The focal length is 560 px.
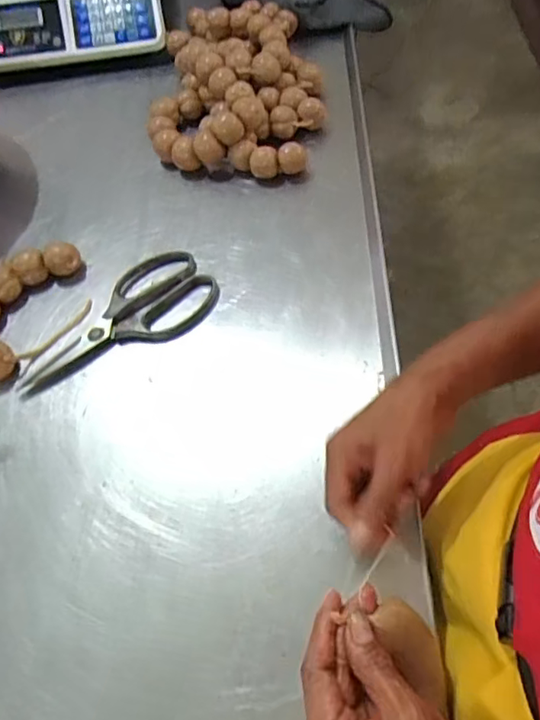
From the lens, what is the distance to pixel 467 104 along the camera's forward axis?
1.678m

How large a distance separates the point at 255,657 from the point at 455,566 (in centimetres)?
15.8

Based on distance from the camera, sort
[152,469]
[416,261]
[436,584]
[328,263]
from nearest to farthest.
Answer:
1. [436,584]
2. [152,469]
3. [328,263]
4. [416,261]

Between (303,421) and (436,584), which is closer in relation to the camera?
(436,584)

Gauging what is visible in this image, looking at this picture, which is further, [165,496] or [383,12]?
[383,12]

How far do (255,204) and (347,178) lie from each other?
4.39 inches

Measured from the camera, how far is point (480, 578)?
384mm

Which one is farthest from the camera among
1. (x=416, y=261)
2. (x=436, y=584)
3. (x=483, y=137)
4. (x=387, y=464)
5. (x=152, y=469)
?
(x=483, y=137)

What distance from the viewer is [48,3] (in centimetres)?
73.0

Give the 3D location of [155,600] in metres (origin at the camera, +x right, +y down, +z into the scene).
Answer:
(-0.083, 0.178, 0.462)

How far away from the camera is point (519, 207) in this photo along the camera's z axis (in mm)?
1502

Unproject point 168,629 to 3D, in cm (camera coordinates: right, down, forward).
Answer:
(-7.1, 19.5, 45.2)

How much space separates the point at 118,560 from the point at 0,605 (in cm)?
9.1

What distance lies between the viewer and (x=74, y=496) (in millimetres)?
509

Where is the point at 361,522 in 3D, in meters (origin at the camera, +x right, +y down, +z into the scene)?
(0.065, 0.109, 0.396)

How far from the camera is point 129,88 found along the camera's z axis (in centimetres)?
76.4

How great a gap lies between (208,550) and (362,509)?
14.2 cm

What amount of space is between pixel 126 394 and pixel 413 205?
4.246ft

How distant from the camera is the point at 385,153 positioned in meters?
1.693

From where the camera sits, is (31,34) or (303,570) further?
(31,34)

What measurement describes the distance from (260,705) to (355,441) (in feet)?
0.625

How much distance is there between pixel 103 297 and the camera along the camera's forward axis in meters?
0.609

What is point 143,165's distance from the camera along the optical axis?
0.688m
